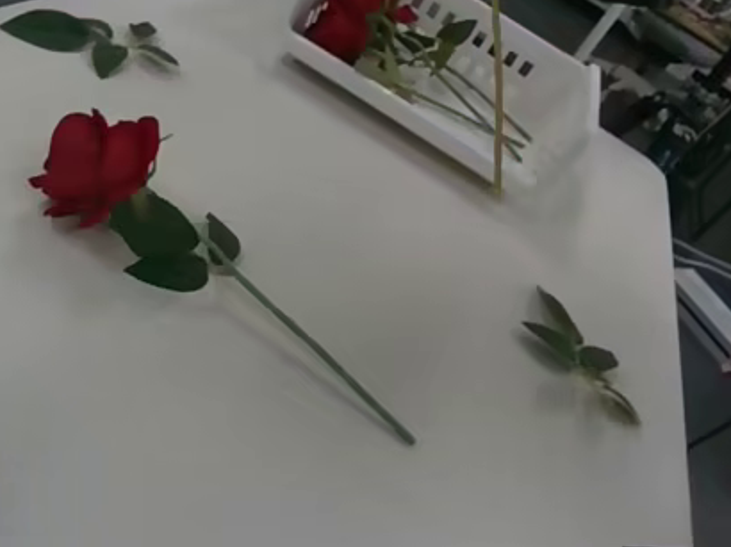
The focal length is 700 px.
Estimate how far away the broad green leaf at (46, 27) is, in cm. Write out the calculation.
Physical span ≈ 6.4 cm
Edges: (16, 18), (87, 41)
Span in pixels = √((87 - 16)² + (41 - 18)²) = 75 px
Distance from the camera = focal length × physical span / span in pixels = 700 × 6.4 / 75 = 59.7 cm
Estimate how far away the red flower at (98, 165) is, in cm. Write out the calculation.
Physical span ≈ 6.1 cm
Edges: (50, 150), (145, 181)
Span in pixels = √((145 - 50)² + (181 - 150)²) = 100 px
Distance from the camera = focal length × physical span / span in pixels = 700 × 6.1 / 100 = 42.7 cm
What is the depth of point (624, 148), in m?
1.109
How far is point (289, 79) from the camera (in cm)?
77.6
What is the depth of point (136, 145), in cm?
45.0
